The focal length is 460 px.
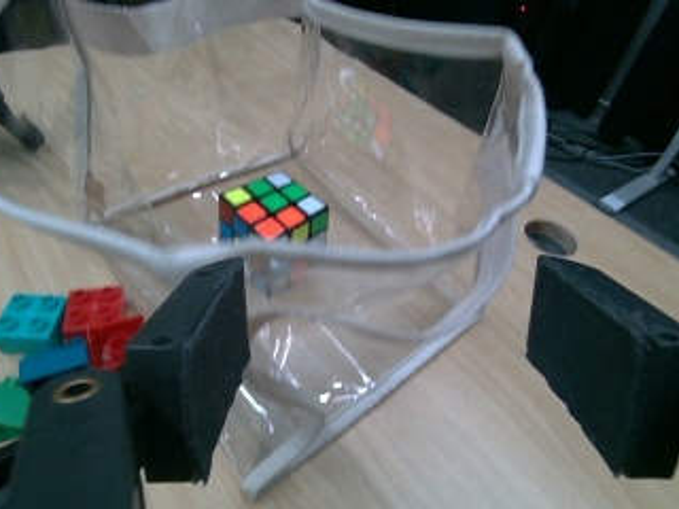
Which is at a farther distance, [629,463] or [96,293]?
[96,293]

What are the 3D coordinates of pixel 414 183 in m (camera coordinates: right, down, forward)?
(0.073, -0.069, 0.448)

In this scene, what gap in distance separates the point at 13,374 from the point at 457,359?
273 mm

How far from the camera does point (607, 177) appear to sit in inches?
67.25

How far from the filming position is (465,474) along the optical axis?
0.259 metres

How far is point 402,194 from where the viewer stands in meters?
0.436

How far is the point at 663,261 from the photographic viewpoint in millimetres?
415

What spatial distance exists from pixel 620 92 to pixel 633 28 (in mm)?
234

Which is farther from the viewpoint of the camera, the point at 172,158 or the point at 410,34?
the point at 172,158

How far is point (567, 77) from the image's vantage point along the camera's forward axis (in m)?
1.957

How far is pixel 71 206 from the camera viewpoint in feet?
1.212

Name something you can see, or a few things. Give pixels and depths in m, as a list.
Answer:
- multicoloured puzzle cube (272, 208): 0.310 m

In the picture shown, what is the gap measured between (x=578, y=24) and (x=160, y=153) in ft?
6.455

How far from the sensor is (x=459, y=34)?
0.600 feet

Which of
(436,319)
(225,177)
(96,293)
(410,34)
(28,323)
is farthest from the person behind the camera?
(225,177)

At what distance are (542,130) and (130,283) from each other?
0.279m

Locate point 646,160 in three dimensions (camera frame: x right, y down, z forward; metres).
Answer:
(1.219, -0.375, 1.797)

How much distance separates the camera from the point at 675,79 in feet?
5.489
